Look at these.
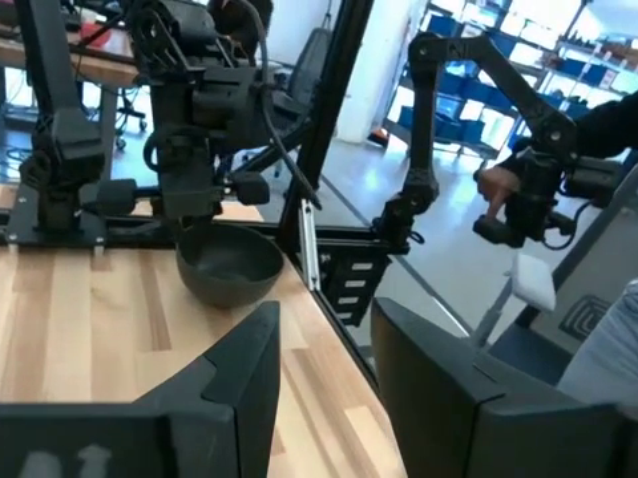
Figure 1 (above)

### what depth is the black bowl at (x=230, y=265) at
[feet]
Approx. 2.1 feet.

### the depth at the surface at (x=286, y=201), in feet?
Approx. 2.5 feet.

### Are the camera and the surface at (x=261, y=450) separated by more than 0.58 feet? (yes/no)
No.

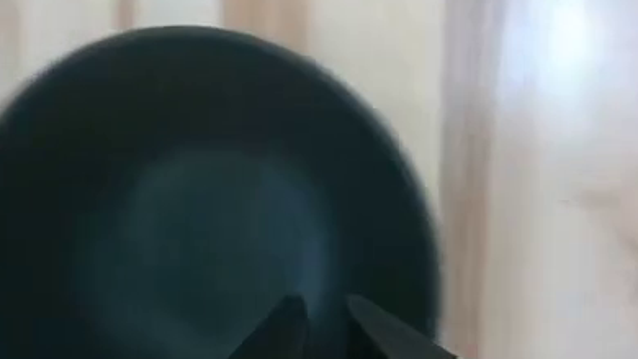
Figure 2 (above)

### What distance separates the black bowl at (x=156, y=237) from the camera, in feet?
Approx. 0.6 feet.

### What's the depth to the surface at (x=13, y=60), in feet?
Approx. 0.7 feet.

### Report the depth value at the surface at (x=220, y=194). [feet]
Approx. 0.6 feet.

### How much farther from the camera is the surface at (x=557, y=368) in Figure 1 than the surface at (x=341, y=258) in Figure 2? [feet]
3.4 feet.

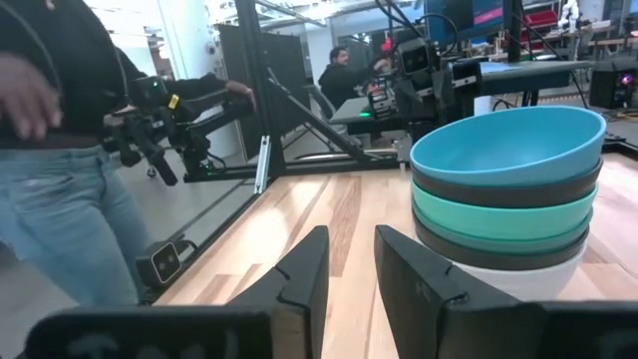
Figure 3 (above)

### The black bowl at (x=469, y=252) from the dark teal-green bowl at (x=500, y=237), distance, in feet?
Approx. 0.1 feet.

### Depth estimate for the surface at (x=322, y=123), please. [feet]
Approx. 2.5 feet.

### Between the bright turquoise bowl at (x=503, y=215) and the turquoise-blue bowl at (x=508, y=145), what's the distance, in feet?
Approx. 0.4 feet.

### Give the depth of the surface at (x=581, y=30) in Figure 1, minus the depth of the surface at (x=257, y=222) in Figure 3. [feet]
14.2 feet.

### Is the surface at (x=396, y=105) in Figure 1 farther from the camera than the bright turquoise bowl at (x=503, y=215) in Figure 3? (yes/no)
Yes.

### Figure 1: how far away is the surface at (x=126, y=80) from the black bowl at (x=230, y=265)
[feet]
Approx. 4.7 feet.

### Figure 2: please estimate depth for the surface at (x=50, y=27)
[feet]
Approx. 0.7 feet.

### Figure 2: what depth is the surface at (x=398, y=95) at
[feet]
Approx. 0.7 feet.

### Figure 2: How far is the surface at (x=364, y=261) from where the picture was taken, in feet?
Approx. 0.6 feet.

